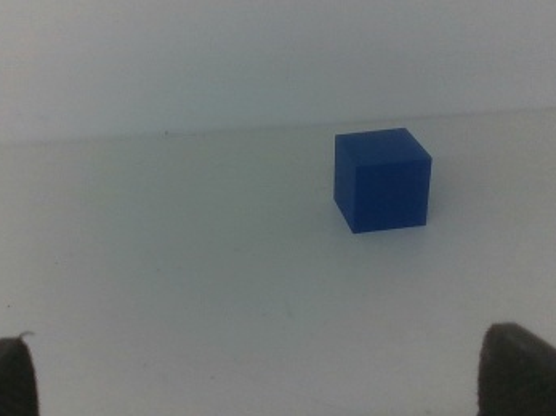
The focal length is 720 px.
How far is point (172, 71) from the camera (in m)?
0.599
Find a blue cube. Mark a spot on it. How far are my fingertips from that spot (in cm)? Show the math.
Where the fingertips would meet: pixel (257, 387), depth ≈ 11.9 cm
Blue cube: pixel (378, 178), depth ≈ 45.6 cm
Forward = object depth - fingertip depth = 45.6 - 11.9 = 33.7 cm
Right of the fingertips ≈ 8.7 cm
Down from the fingertips ≈ -4.4 cm
Total distance = √(forward² + right² + down²) = √(33.7² + 8.7² + (-4.4)²) = 35.1 cm
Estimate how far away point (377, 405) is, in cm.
34.3
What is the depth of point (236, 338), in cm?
38.9
